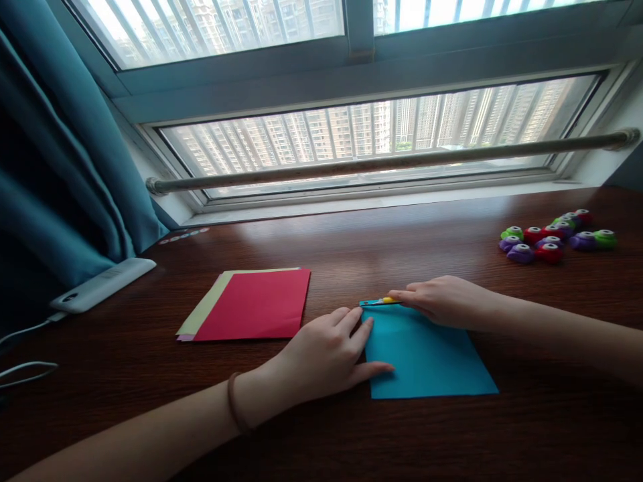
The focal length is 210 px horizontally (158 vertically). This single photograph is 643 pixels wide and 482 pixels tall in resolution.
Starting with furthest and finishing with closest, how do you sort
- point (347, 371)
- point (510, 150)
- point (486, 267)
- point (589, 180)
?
point (589, 180) → point (510, 150) → point (486, 267) → point (347, 371)

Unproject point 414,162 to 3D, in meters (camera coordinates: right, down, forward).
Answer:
(0.225, -0.249, 0.476)

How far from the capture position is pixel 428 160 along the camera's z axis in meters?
0.466

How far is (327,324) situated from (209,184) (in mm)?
547

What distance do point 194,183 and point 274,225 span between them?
0.797 feet

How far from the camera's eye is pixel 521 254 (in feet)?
1.015

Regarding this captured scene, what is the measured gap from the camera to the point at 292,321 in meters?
0.299

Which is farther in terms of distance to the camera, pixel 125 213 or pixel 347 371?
pixel 125 213

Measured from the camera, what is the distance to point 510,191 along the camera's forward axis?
0.566 meters

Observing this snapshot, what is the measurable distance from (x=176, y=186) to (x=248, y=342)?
55.5 cm

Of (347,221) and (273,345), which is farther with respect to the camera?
(347,221)

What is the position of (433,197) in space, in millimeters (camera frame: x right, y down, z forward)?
(347, -179, 611)

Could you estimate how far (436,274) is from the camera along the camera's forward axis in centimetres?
33.0

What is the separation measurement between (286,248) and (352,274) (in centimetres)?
19.0

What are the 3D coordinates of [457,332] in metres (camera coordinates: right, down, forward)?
(0.164, 0.145, 0.239)

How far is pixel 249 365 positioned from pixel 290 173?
498 mm

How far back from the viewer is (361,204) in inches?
24.79

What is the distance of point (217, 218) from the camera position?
2.222 ft

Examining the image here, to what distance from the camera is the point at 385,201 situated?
623 millimetres

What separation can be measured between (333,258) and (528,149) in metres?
0.548

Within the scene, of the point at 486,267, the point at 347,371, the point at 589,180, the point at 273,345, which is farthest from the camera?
the point at 589,180

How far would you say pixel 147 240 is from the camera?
0.566 metres

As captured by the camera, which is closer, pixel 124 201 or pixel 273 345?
pixel 273 345
